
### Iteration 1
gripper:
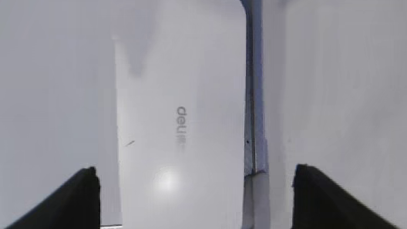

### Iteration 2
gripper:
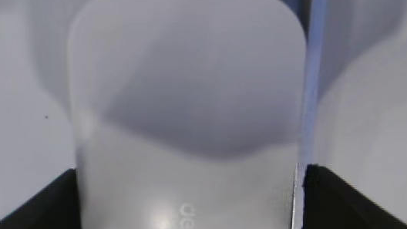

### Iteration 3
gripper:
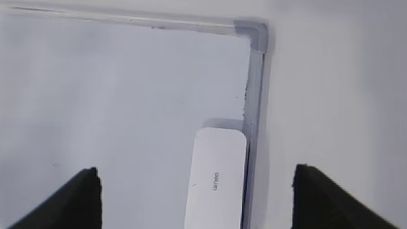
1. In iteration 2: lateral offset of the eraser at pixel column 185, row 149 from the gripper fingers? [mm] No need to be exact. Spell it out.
left by three millimetres
